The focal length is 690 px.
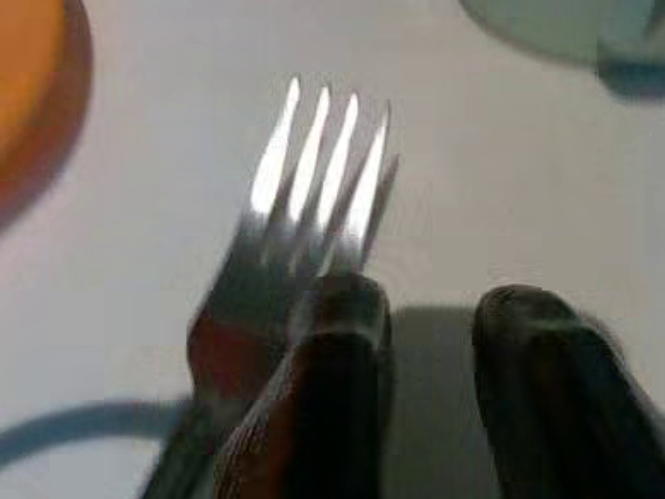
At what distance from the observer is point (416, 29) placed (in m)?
0.205

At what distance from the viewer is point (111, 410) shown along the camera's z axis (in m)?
0.114

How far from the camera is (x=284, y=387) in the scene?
0.278 feet

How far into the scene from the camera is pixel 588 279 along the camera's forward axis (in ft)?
0.466

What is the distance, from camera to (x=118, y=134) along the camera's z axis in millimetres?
161

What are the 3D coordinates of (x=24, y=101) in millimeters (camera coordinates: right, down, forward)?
(-64, -31, 148)

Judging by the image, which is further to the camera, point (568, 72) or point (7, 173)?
point (568, 72)

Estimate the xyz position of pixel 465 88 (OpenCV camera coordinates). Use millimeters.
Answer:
(36, -44, 186)

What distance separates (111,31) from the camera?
0.190 meters

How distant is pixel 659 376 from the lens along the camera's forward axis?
0.412 ft

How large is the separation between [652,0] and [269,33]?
0.101 metres

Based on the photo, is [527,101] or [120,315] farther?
[527,101]

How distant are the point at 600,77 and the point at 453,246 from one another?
0.086 meters

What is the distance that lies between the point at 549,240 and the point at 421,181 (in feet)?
0.103

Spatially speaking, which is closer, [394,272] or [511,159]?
[394,272]

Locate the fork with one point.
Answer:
(293, 221)

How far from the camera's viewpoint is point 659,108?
0.186 meters

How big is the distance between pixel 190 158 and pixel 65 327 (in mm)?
49
